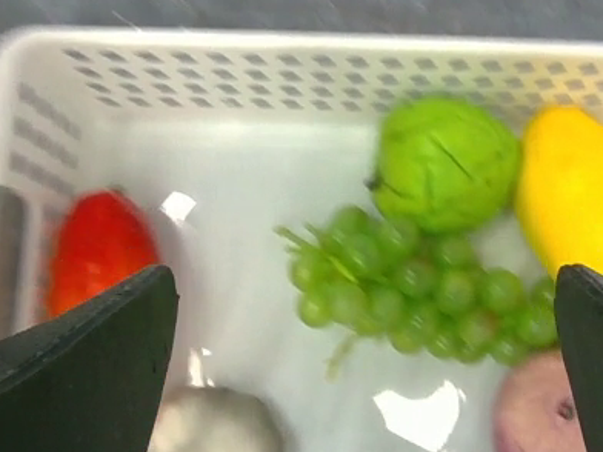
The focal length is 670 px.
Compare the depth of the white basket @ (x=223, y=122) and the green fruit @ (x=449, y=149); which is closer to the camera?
green fruit
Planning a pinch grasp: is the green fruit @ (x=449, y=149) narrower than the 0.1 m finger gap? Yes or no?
yes
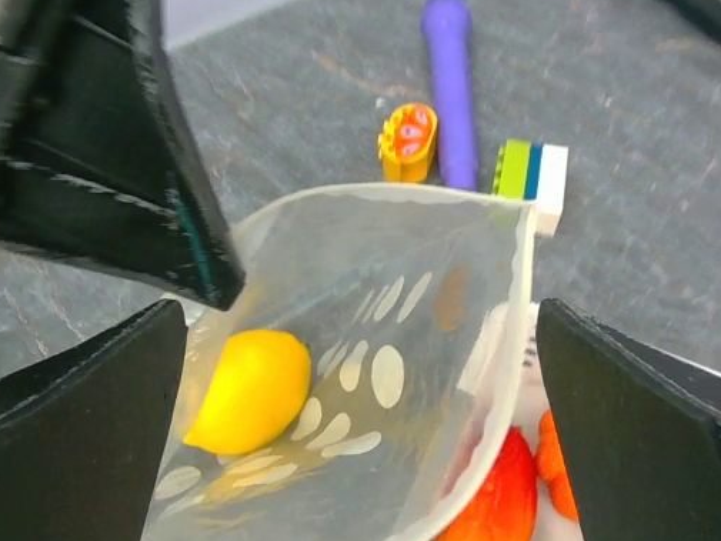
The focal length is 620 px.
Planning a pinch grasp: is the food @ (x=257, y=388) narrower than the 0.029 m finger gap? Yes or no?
no
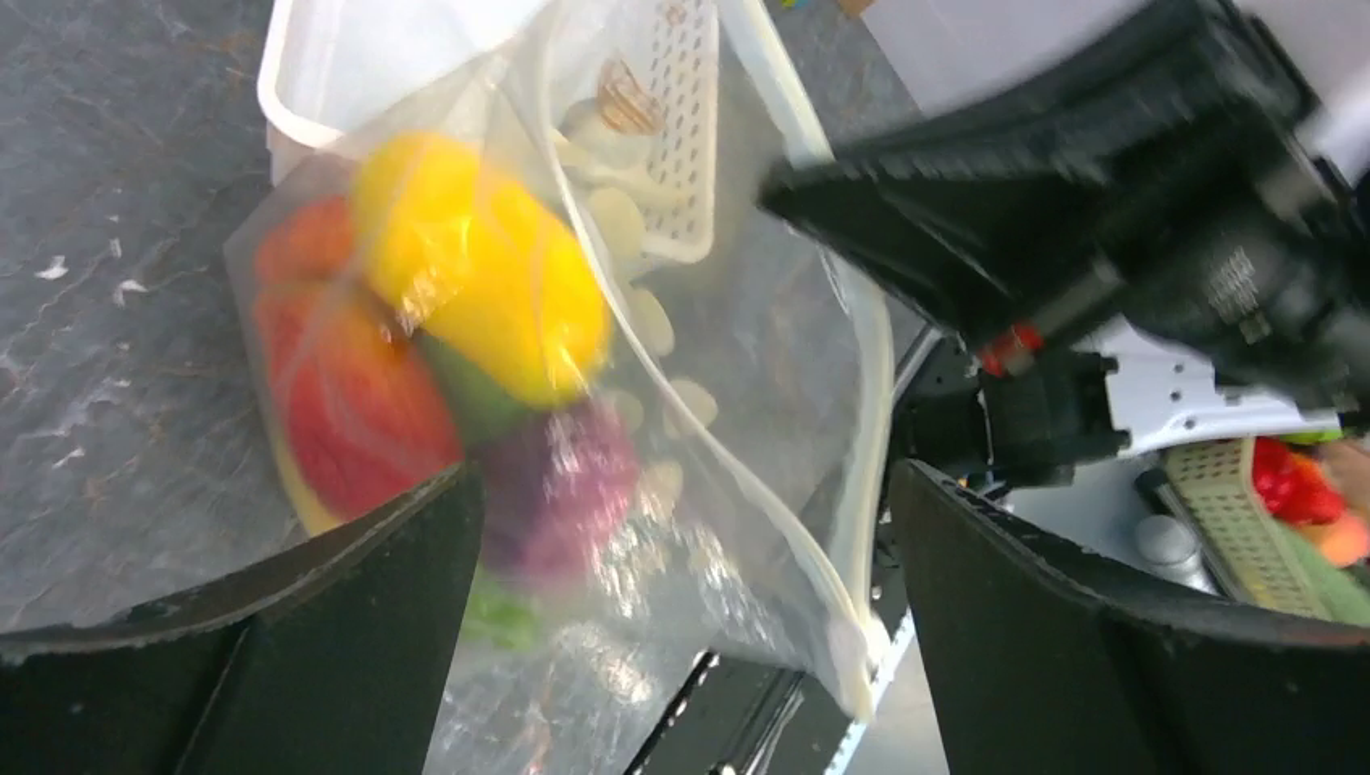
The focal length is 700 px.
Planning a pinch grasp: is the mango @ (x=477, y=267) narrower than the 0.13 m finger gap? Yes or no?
yes
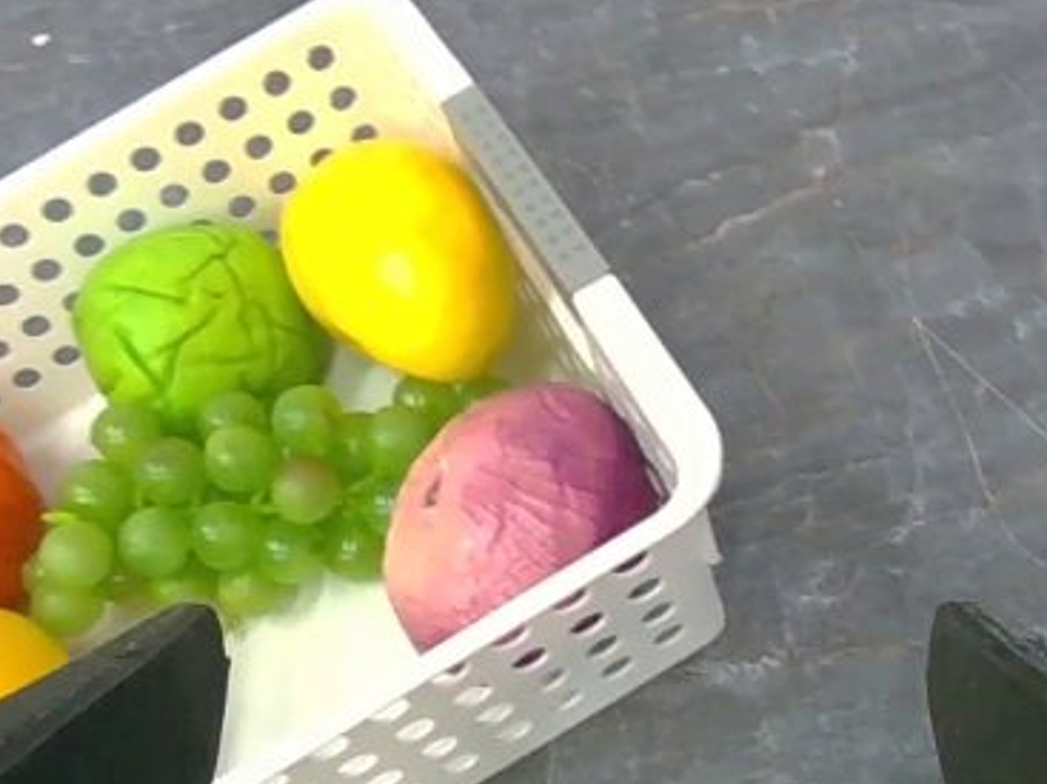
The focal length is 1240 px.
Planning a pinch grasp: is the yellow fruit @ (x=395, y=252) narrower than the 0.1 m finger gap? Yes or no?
yes
